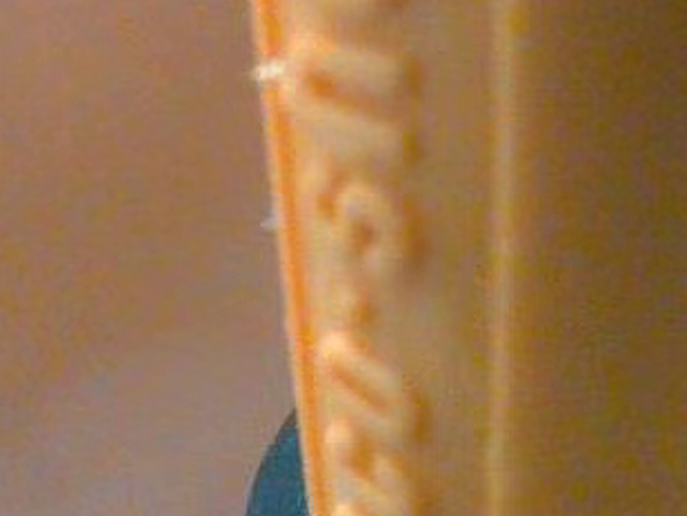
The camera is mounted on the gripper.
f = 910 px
Q: From this vantage point, how far off is pixel [468, 452]?
A: 0.062 m B: 0.100 m
A: A
Q: depth from camera for the broom handle near [583, 207]
A: 0.051 m B: 0.024 m C: 0.011 m D: 0.005 m
A: A
Q: Where along the depth axis is pixel [374, 481], counting from the camera?
A: 0.138 m B: 0.068 m
A: B
